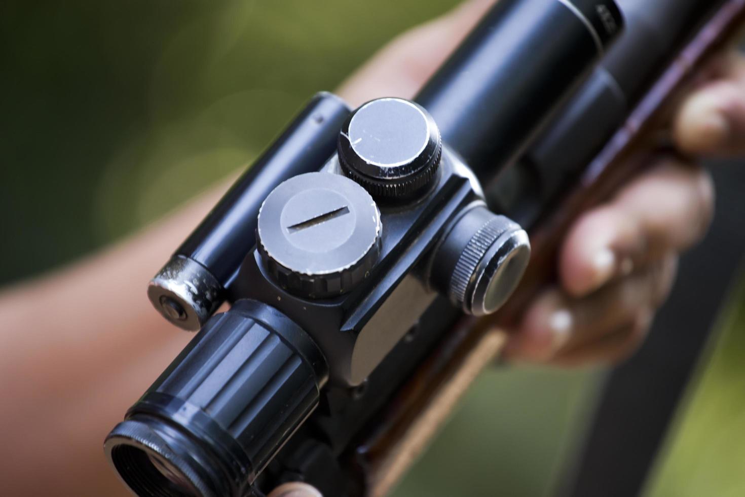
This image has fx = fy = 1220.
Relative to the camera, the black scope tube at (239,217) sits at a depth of 28 centimetres.
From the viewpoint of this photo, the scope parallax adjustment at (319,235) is 26 centimetres away.
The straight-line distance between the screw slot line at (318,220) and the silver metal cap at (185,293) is 4 centimetres.
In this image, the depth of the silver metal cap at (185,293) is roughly 27 centimetres.
